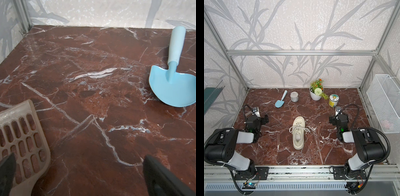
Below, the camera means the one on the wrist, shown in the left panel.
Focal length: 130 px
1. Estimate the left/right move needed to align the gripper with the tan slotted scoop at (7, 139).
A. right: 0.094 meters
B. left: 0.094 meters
B
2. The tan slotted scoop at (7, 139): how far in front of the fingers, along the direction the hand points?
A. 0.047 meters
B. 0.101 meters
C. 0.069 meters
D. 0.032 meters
C
